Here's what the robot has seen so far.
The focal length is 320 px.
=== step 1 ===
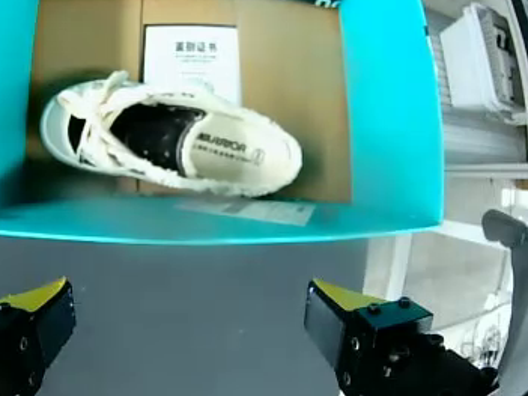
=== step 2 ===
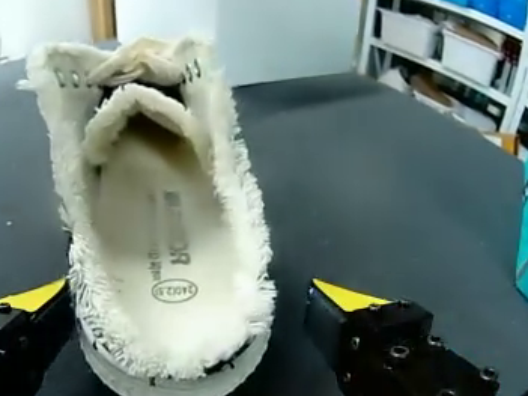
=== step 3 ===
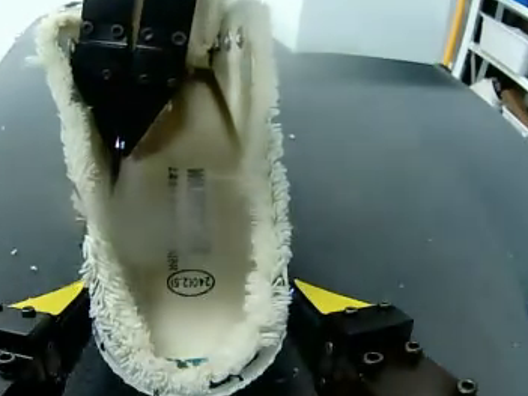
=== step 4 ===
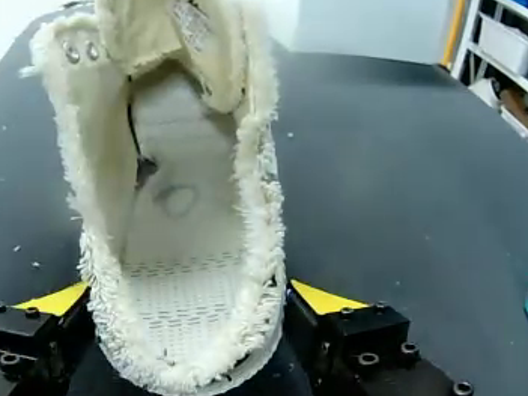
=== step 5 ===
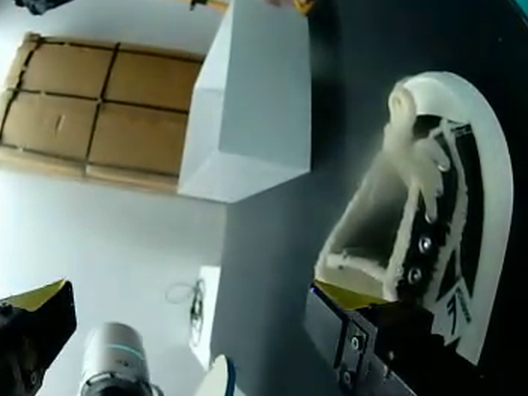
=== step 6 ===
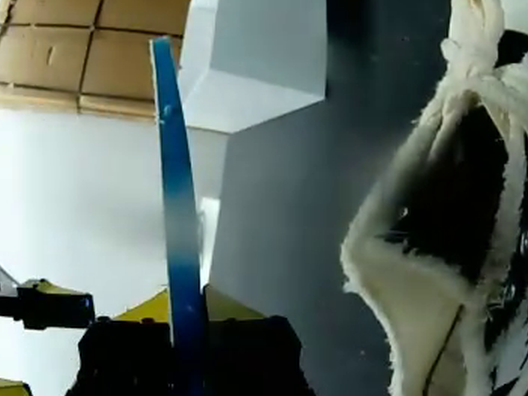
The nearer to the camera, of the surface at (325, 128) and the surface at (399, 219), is the surface at (399, 219).
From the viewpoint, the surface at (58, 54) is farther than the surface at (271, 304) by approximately 0.726m.
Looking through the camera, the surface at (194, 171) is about 1.527m away.
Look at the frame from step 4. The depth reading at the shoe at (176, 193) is 0.149m.
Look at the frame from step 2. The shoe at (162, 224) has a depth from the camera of 0.124m.
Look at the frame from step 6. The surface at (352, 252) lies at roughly 0.138m from the camera.
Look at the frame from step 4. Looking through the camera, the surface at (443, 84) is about 0.403m away.
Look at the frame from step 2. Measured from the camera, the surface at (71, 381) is 0.093m away.
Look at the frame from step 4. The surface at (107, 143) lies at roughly 0.121m from the camera.
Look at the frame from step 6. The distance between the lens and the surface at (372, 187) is 0.274m.
